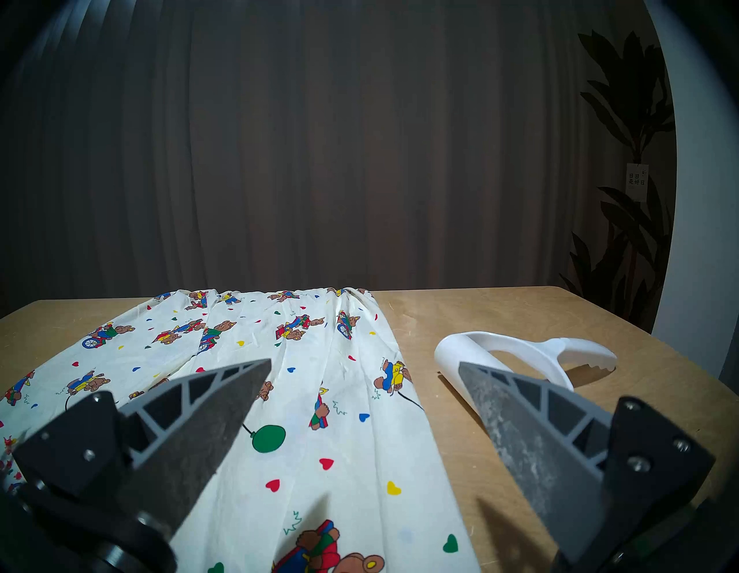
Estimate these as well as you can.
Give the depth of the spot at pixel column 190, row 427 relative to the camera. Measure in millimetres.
~64 millimetres
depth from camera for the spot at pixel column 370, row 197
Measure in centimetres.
~107.6 centimetres
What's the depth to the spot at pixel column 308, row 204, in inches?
~42.9 inches
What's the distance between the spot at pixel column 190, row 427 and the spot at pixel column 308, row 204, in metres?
~1.099 metres
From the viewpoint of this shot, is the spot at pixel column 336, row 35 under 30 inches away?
No
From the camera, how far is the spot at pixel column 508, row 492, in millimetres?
~150 millimetres
